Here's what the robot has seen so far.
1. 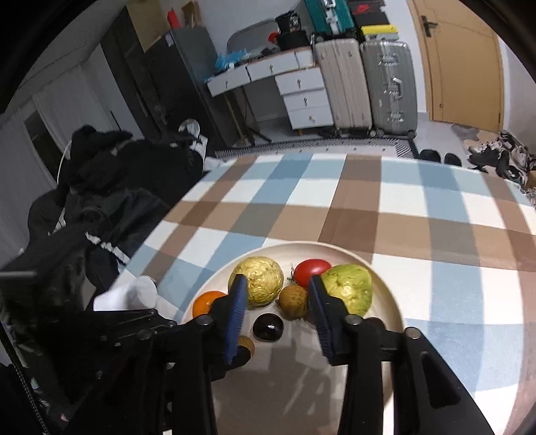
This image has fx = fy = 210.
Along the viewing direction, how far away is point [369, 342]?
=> 6.2 cm
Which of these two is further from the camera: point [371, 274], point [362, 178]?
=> point [362, 178]
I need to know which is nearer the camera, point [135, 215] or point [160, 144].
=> point [135, 215]
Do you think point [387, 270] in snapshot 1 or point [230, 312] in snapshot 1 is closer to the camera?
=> point [230, 312] in snapshot 1
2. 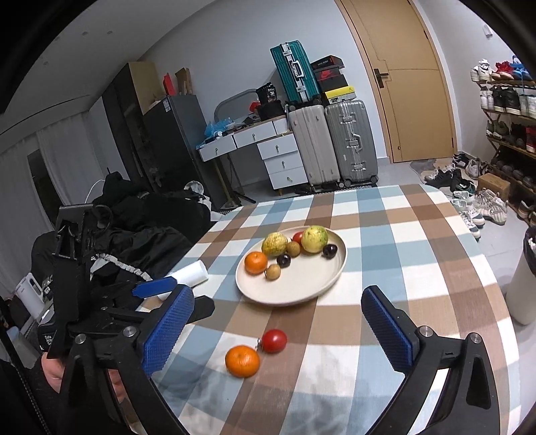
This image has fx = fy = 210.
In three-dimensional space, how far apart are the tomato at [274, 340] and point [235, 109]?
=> 260.9 cm
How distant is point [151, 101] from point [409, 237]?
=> 325.5 cm
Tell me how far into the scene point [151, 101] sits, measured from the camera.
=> 206.4 cm
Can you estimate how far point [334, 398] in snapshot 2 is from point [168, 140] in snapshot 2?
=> 267.6 cm
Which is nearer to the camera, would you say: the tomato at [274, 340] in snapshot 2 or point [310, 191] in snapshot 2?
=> the tomato at [274, 340] in snapshot 2
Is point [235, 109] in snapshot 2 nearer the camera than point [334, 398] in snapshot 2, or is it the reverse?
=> point [334, 398] in snapshot 2
